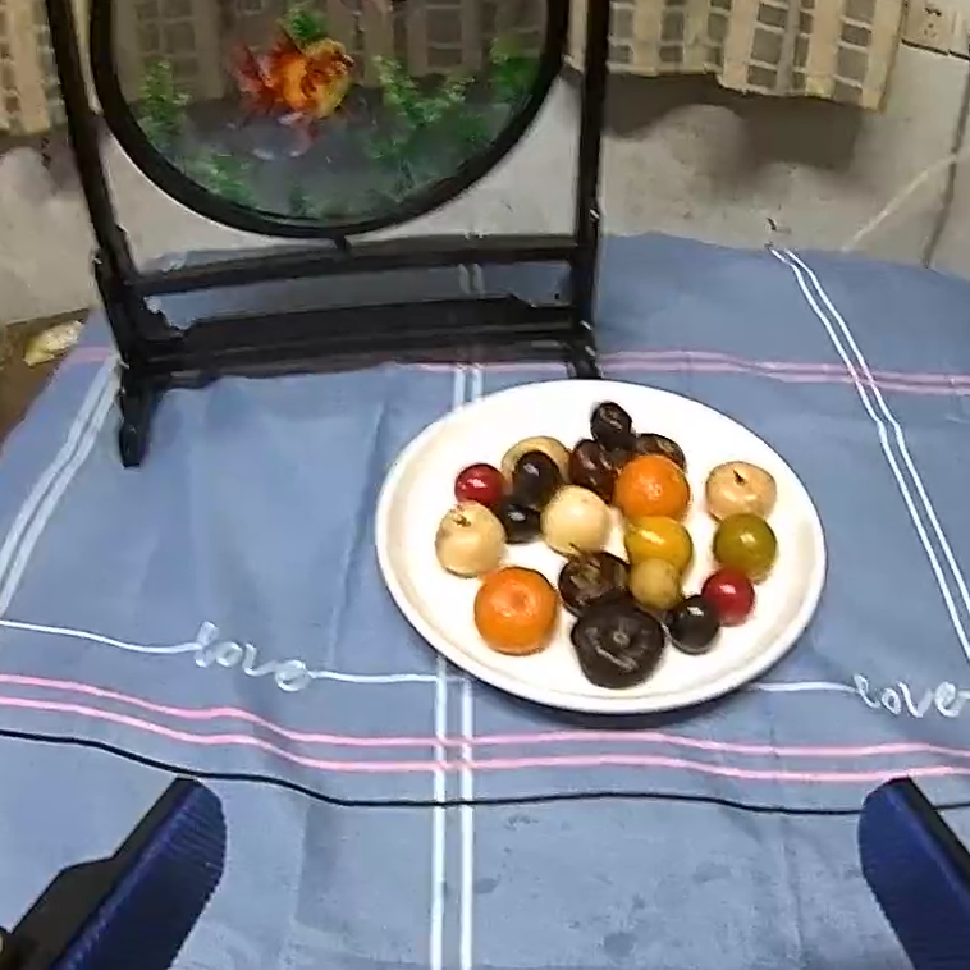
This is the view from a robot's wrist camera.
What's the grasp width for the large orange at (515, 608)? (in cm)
Probably around 4.3 centimeters.

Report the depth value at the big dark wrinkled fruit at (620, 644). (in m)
Looks like 0.394 meters.

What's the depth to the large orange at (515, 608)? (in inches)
Somewhere near 15.6 inches.

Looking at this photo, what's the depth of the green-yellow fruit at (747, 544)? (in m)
Somewhere near 0.429 meters.

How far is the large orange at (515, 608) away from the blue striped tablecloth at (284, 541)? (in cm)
Looks like 16.4 centimeters.

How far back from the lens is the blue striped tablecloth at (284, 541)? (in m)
Roughly 0.467 meters from the viewpoint.

